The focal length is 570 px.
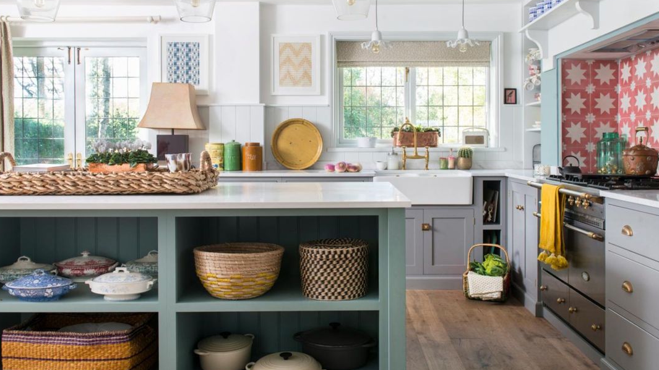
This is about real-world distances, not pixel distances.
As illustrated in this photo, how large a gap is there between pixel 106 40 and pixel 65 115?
0.80 metres

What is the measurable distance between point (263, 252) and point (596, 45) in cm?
243

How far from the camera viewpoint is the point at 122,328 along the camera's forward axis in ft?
7.50

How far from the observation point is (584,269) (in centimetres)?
298

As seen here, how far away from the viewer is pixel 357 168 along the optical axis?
491cm

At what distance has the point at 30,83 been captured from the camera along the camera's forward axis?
5.31 m

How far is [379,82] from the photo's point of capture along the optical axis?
535cm

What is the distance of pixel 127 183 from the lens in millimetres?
2166

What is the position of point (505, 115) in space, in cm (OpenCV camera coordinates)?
(160, -63, 514)

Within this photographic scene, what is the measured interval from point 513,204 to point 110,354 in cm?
321

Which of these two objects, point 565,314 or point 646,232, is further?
point 565,314

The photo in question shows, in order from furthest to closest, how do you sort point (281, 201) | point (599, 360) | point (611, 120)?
point (611, 120), point (599, 360), point (281, 201)

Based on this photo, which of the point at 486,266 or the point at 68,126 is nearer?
the point at 486,266

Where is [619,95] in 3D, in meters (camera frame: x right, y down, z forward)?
(1.94, -0.60, 3.78)

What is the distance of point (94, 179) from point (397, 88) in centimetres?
367

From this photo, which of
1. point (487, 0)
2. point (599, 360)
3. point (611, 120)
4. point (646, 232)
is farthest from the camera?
point (487, 0)

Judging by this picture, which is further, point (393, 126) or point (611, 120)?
point (393, 126)

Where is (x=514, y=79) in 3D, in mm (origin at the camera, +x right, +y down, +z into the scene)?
(1678, -960, 5128)

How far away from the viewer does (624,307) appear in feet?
8.29

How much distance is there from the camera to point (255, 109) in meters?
5.04

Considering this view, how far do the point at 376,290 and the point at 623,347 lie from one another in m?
1.21

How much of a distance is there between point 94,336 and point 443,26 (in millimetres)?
4121

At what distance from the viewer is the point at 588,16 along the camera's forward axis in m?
3.27
